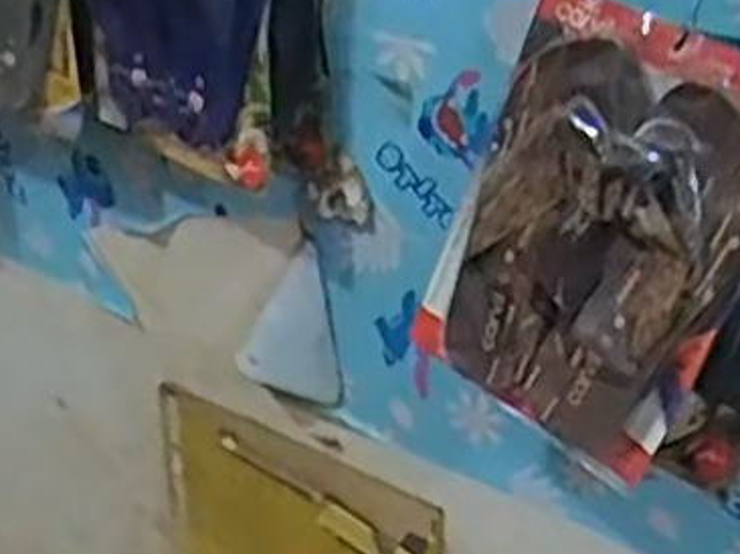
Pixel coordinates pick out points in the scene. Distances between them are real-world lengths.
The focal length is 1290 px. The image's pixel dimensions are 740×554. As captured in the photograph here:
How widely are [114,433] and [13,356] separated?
0.199 meters

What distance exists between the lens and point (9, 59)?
50.60 inches

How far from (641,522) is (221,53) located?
572 mm

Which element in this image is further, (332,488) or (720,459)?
(332,488)

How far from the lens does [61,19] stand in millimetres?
1235

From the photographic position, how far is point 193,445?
59.74 inches

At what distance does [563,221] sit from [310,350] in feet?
1.529

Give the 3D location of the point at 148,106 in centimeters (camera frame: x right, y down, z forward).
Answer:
(-20.5, -15.8, 121.0)

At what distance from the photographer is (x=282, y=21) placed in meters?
1.122

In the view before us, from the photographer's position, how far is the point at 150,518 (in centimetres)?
168.4

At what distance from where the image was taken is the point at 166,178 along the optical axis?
1362 millimetres

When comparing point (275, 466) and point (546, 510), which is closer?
point (546, 510)

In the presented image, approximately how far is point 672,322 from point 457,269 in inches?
7.34

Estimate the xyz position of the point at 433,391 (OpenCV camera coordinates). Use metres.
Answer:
(0.063, 0.113, 1.271)

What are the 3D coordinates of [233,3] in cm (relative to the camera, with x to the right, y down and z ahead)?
(-11.3, -22.8, 108.7)

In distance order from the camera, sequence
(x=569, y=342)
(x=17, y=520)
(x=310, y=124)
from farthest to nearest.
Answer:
(x=17, y=520) > (x=310, y=124) > (x=569, y=342)

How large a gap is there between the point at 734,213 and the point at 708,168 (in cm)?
3.5

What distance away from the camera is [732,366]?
37.60 inches

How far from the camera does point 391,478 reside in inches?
53.60

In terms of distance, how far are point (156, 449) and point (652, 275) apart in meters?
0.873

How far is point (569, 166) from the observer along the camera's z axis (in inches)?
36.45

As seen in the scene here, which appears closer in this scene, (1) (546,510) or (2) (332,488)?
(1) (546,510)

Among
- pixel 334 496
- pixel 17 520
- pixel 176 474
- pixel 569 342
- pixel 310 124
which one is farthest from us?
pixel 17 520
